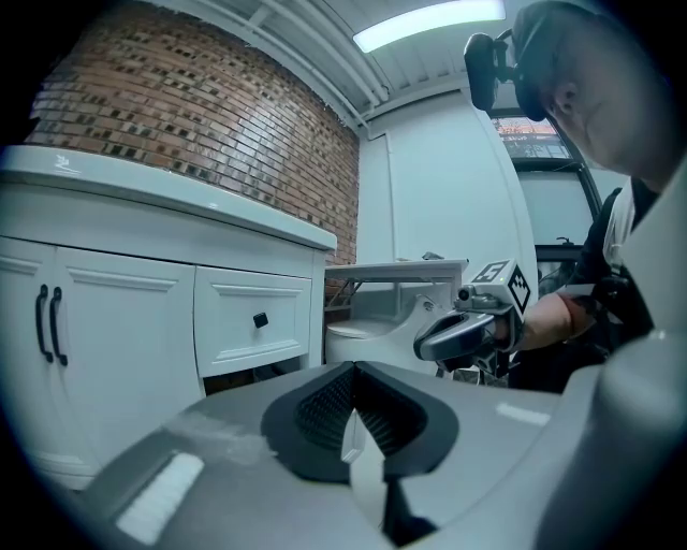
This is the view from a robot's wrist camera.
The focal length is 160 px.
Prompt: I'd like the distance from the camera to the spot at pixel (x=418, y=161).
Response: approx. 112.0 centimeters

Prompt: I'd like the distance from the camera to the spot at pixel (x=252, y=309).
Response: approx. 33.0 centimeters

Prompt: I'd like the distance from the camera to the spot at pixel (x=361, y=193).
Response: approx. 140.7 centimeters

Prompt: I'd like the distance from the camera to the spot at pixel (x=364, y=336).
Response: approx. 68.8 centimeters

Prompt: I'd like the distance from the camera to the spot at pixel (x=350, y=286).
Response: approx. 120.0 centimeters

